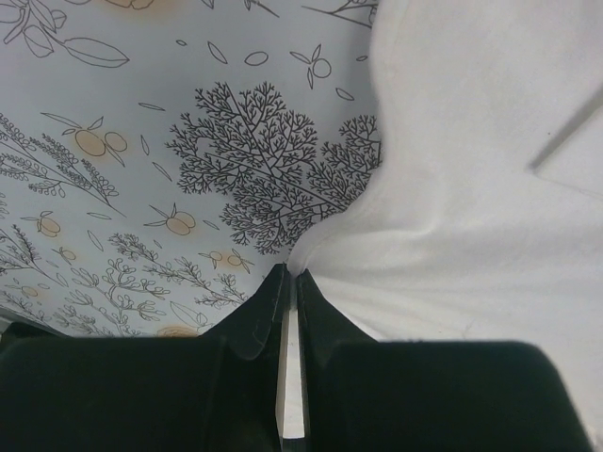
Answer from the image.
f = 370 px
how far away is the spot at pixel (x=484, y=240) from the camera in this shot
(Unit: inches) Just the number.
5.6
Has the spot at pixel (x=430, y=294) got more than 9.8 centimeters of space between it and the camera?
Yes
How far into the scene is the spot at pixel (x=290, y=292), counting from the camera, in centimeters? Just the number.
11.0
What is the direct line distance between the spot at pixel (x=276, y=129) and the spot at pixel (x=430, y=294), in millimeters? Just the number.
100
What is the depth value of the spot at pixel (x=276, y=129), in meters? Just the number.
0.127
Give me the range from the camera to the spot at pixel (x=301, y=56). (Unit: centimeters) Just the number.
11.0
